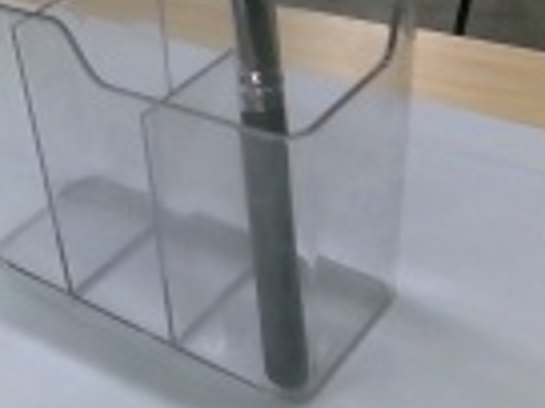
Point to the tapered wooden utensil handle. Tapered wooden utensil handle not found.
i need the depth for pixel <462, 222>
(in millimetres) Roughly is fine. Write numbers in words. Two hundred ninety-six millimetres.
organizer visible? Yes.
